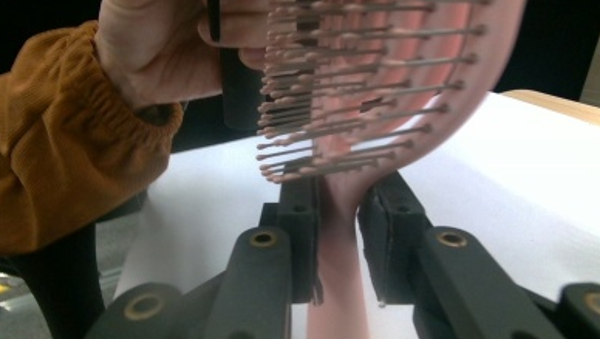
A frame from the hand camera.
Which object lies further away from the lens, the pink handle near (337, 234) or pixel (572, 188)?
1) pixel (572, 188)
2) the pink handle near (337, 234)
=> 1
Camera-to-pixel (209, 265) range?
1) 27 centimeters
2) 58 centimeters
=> 1
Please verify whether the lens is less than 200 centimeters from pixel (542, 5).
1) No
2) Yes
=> 2
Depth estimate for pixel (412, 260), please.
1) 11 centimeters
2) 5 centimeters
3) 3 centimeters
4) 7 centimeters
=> 4
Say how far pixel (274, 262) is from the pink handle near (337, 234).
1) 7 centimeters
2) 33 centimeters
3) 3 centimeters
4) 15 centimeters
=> 3
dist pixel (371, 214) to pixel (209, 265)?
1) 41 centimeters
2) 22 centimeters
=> 2
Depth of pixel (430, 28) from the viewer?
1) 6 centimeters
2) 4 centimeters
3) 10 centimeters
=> 1
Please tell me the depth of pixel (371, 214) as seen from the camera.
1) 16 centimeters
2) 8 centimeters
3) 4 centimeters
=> 2
